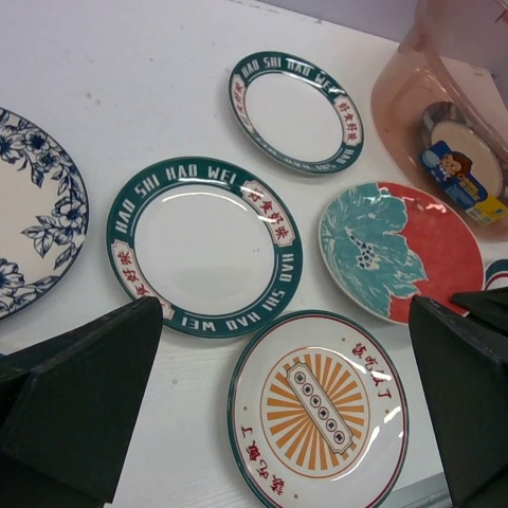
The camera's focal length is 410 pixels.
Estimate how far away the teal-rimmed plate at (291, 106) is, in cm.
53.5
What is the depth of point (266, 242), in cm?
45.9
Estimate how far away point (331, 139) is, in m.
0.571
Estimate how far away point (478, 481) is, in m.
0.095
